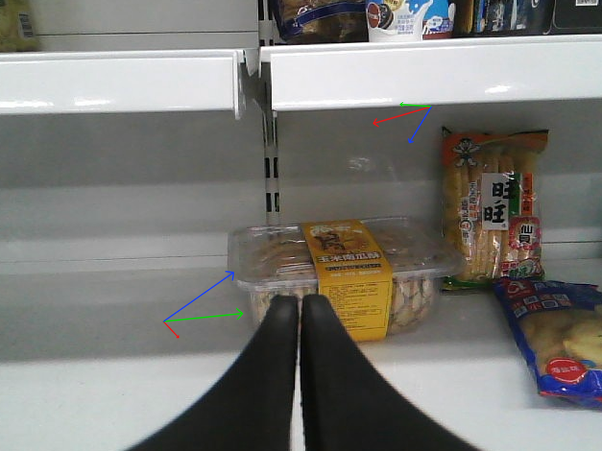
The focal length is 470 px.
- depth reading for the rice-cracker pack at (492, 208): 57.6 cm
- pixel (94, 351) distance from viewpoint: 50.4 cm
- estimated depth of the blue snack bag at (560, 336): 44.2 cm
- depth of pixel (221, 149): 61.6 cm
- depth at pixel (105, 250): 67.6 cm
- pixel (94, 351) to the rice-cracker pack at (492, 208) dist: 48.1 cm
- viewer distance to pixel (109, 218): 65.6 cm
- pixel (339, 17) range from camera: 46.2 cm
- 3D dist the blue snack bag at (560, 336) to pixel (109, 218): 55.9 cm
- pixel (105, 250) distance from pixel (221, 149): 22.9 cm
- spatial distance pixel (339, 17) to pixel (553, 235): 44.0 cm
